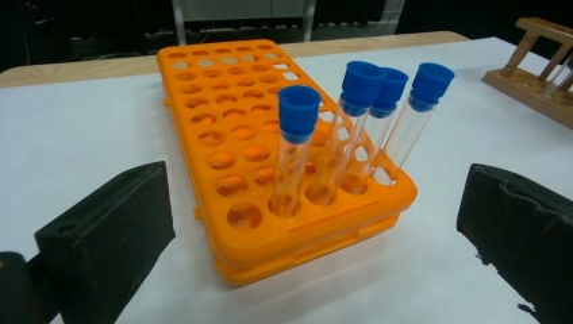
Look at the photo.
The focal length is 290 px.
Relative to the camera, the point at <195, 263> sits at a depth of 0.18 m.
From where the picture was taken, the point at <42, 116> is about 0.27 m away.
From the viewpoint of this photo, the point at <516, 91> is 0.38 m away.
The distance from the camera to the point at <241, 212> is 0.16 m.
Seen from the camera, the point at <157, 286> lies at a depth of 0.17 m.
